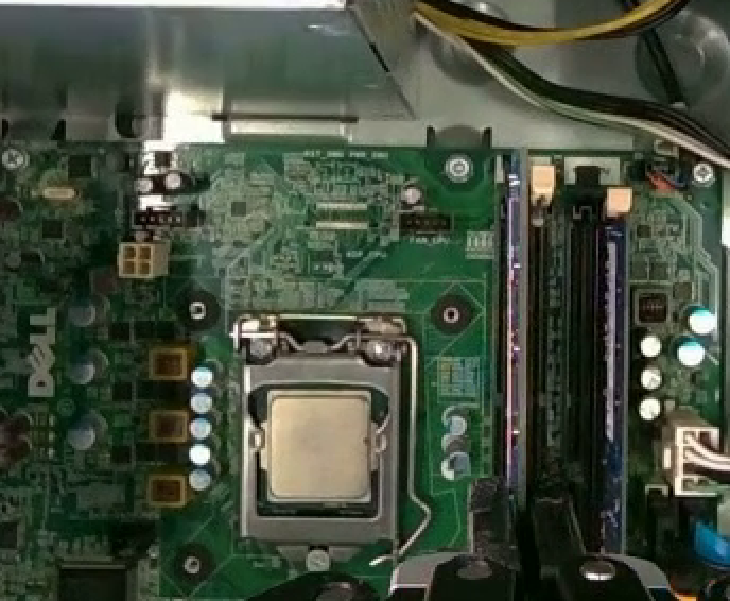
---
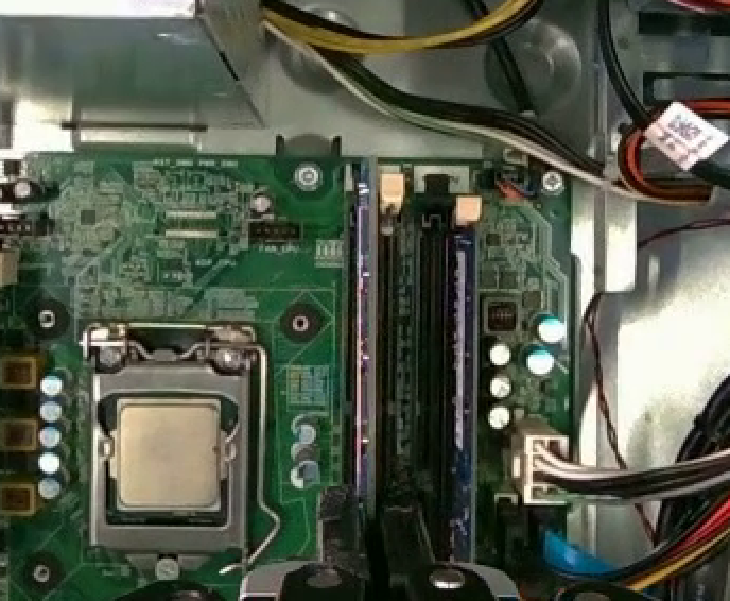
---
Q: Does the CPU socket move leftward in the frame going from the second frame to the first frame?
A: No.
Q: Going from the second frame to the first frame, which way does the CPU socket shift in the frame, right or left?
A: Right.
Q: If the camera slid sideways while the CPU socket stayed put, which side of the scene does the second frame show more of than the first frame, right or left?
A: Right.
